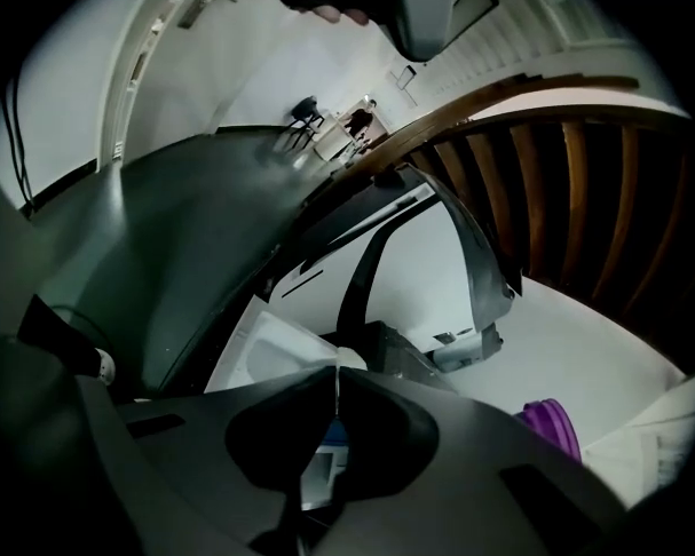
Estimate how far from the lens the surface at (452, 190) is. about 3.9 feet
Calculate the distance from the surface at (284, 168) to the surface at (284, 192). about 1.7 feet
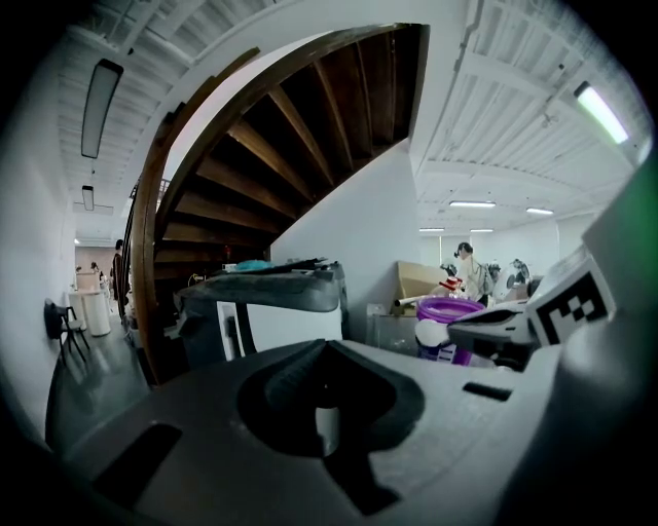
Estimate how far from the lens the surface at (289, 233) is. about 5.8 feet
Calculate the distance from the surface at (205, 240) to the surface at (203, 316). about 3.2 feet
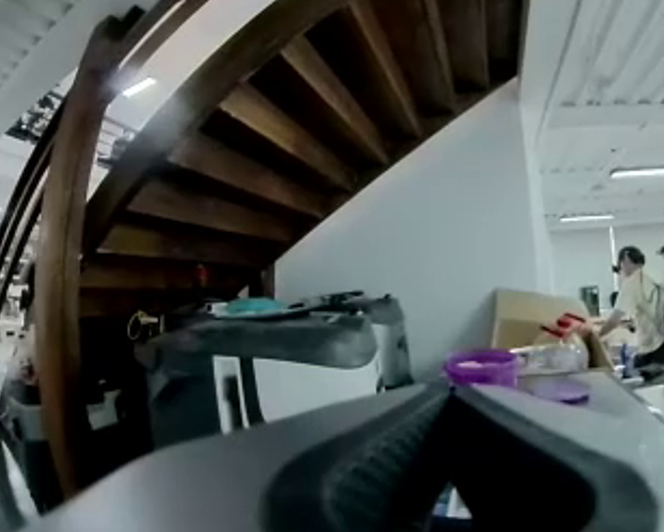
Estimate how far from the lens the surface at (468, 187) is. about 6.0 feet
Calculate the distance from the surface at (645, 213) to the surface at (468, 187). about 14.7 feet
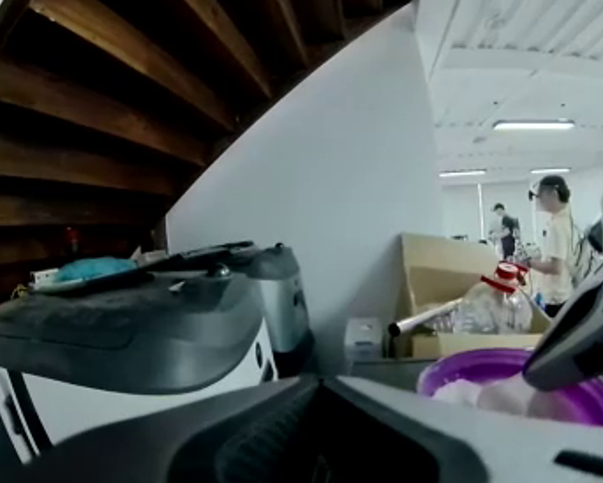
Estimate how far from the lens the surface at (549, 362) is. about 0.4 feet
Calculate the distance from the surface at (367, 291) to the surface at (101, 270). about 4.0 feet
